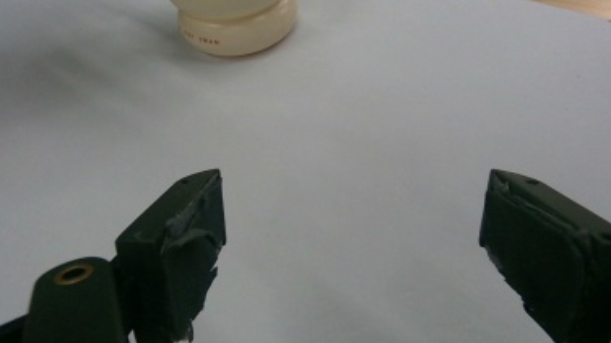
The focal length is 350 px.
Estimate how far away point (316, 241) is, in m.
0.188
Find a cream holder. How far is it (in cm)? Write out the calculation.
Location: (238, 13)
Opposite edges: (179, 18), (294, 18)
Size in the image = 294 - 179 = 115 px
Actual size ~ 9.2 cm
Depth = focal length * actual size / size in the image = 350 * 9.2 / 115 = 28.0 cm
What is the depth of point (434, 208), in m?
0.194
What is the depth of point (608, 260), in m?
0.065
